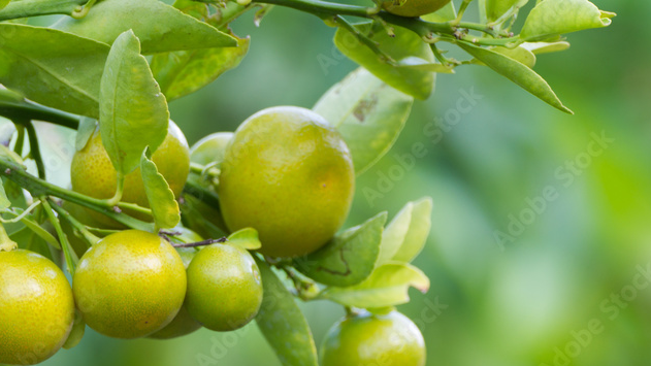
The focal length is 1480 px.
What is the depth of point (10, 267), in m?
0.342
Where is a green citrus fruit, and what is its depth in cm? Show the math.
Pixel: (287, 180)
Edges: (280, 107), (294, 255)
Size in the image = √((294 - 280)² + (255 - 107)²) = 149 px
Physical size ≈ 3.9 cm
Depth = focal length × physical size / size in the image = 1480 × 3.9 / 149 = 38.7 cm
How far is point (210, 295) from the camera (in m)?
0.356
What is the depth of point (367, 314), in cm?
41.6
